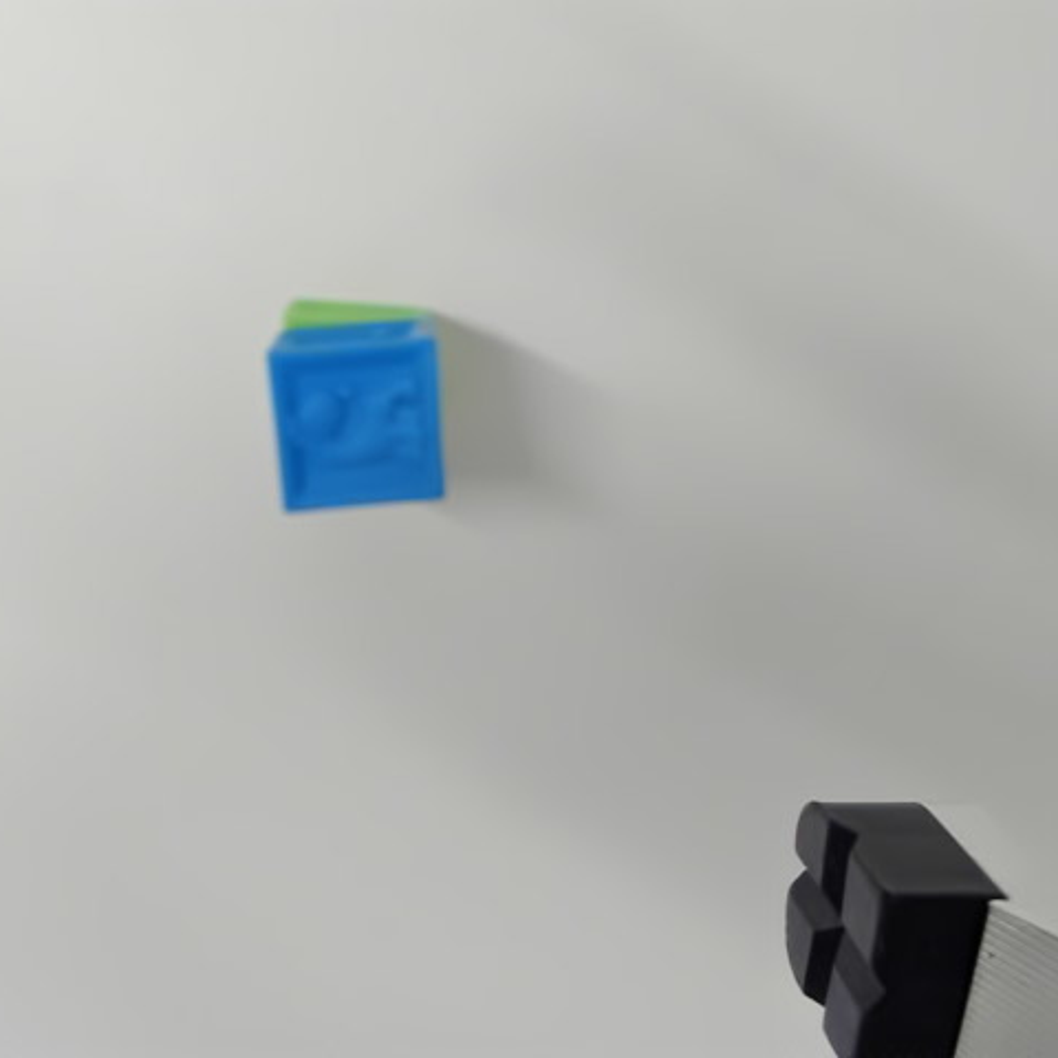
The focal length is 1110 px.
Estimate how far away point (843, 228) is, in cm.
44.0
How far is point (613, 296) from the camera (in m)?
0.447
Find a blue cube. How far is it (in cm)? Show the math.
Position in the image: (360, 384)
Edges: (350, 324), (365, 502)
Apparent size = √((365 - 350)² + (502 - 324)²) = 179 px
Physical size ≈ 6.1 cm
Depth = focal length · physical size / apparent size = 1110 · 6.1 / 179 = 37.8 cm
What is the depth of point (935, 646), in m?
0.482
